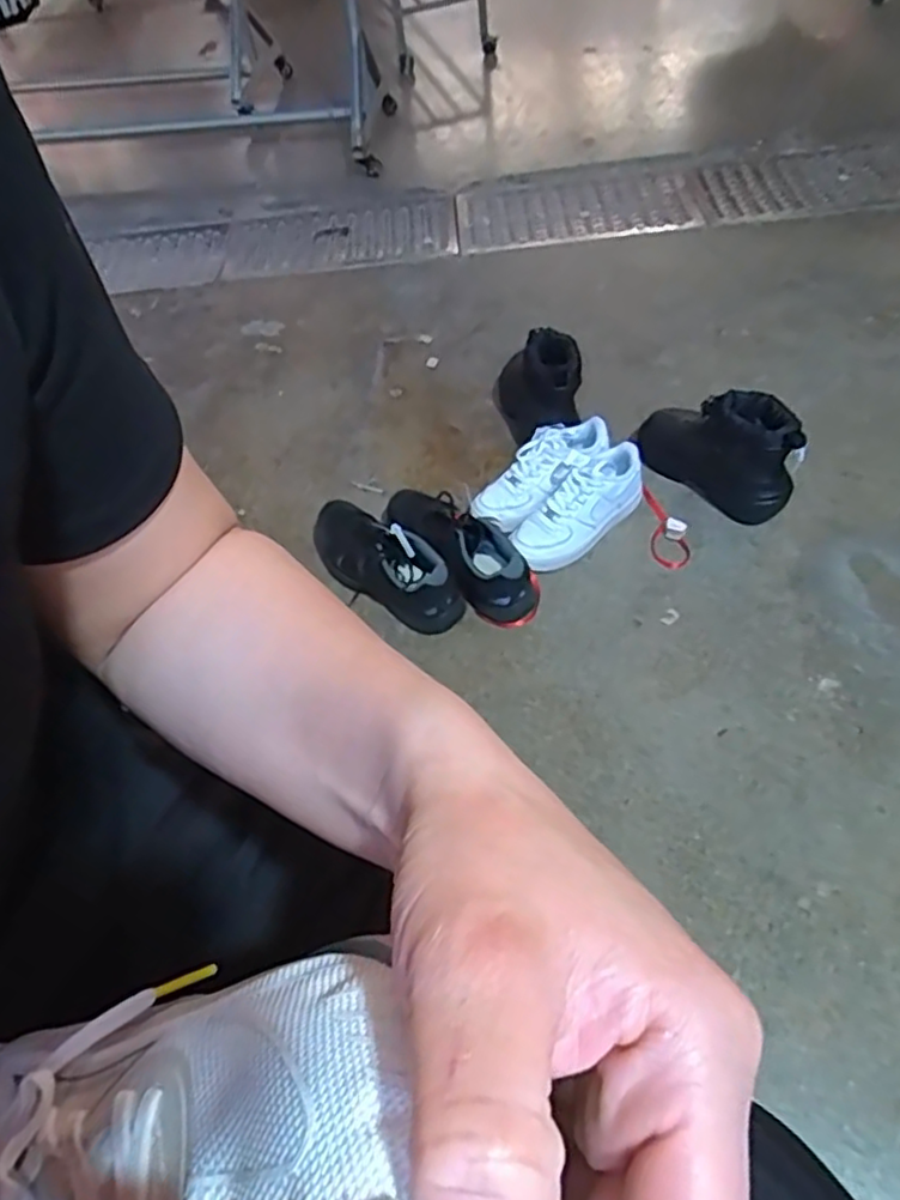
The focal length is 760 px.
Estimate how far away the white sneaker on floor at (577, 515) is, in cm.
118.2
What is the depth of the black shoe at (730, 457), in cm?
119.0
